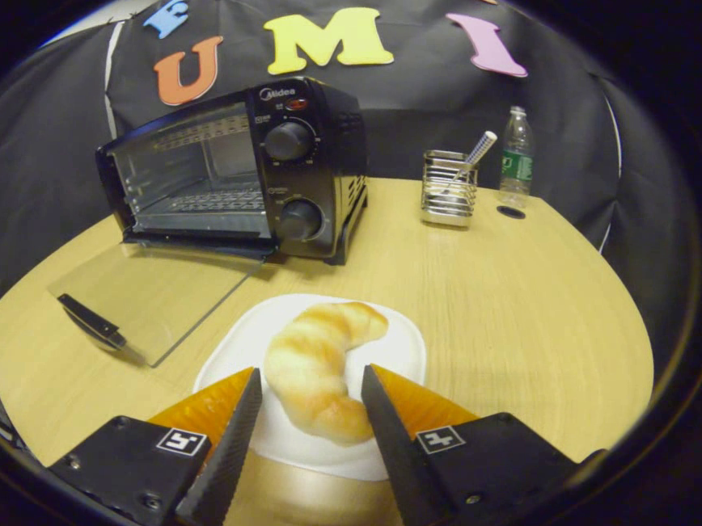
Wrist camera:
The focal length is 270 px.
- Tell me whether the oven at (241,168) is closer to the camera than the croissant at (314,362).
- Nope
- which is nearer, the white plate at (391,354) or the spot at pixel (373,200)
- The white plate at (391,354).
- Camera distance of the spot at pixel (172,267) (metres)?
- Around 0.269 m.
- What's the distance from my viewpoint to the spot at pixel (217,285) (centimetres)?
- Roughly 23.9 cm.
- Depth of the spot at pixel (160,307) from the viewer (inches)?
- Roughly 8.1 in from the viewpoint.
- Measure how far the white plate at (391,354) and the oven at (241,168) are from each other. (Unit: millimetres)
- Around 446 mm, point to point.
